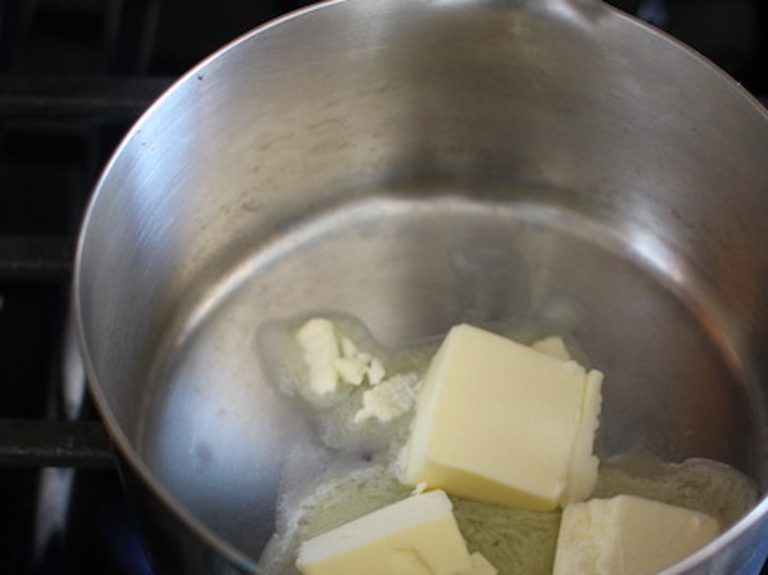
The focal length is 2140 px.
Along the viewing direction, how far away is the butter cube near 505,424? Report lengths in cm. about 44.4 centimetres
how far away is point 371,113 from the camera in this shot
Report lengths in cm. about 49.3 centimetres
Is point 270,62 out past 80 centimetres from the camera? no
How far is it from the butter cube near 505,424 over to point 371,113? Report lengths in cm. about 9.2 centimetres
